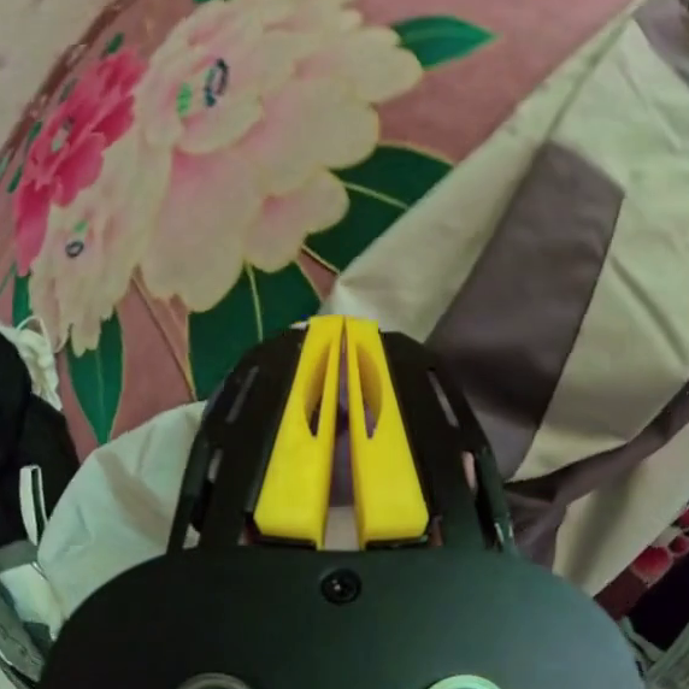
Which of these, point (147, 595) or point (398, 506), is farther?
point (398, 506)

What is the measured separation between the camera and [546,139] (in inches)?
7.26

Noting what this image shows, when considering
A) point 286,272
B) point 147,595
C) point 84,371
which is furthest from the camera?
point 84,371

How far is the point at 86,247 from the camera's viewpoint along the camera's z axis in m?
0.42

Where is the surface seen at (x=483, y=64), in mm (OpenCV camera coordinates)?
(139, -274, 248)

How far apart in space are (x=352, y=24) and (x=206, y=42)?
28.6 centimetres

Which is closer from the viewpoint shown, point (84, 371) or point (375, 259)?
point (375, 259)

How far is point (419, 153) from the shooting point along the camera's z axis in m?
0.26

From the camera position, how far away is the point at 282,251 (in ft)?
0.96

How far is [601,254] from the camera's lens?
160mm

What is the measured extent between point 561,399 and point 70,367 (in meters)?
0.57

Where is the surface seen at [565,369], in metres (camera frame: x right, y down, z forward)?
(0.118, 0.014, 0.159)

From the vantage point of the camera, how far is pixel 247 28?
0.37 m

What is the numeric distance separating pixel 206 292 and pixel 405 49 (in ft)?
1.10

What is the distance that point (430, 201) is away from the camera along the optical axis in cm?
21.6

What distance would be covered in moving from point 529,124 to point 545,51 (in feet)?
0.52

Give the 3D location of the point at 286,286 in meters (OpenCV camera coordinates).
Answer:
(-0.051, -0.051, 0.288)

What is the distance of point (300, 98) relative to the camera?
0.31 meters

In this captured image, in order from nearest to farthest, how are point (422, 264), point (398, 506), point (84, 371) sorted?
point (398, 506)
point (422, 264)
point (84, 371)

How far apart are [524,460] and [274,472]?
5.71 inches

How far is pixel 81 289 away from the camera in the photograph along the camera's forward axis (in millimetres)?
410

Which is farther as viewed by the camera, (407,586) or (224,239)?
(224,239)

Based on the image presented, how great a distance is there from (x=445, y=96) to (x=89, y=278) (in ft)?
1.67
